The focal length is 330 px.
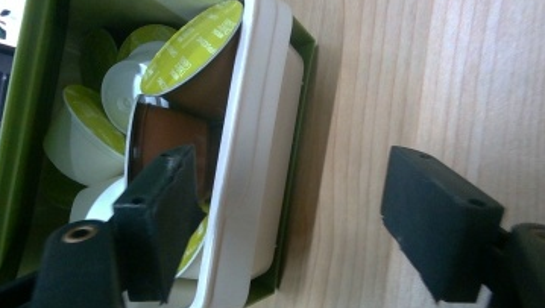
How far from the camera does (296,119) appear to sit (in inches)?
7.35

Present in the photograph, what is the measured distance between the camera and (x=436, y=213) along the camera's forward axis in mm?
76

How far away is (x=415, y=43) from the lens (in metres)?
0.135

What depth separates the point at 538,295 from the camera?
0.173 ft

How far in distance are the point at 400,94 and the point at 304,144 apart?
6.0cm

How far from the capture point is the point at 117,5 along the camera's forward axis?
16.3 cm

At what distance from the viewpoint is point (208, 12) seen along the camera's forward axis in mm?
136

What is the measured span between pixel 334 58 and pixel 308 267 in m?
0.108

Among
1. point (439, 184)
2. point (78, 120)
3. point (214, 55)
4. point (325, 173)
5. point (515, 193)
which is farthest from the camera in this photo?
point (325, 173)

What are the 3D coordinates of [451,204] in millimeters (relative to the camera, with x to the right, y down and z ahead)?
(38, 11, 70)

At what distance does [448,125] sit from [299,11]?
125 mm

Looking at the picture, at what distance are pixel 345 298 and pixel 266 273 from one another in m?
0.049

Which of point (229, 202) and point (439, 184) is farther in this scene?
point (229, 202)

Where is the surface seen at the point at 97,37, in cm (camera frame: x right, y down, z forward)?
(-10.3, -6.9, 19.1)

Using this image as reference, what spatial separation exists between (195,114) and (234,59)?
1.05 inches

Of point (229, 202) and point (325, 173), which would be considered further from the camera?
point (325, 173)

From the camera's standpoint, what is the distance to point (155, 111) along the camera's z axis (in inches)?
4.92

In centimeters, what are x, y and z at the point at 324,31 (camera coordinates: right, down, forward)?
(2.8, -6.8, 18.3)

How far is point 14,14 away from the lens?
135.3 centimetres

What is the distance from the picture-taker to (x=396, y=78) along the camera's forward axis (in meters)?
0.140

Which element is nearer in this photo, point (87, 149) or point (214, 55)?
point (214, 55)

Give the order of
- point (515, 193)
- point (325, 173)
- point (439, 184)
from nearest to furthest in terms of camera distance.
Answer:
point (439, 184)
point (515, 193)
point (325, 173)

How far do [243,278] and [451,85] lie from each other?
10.4cm
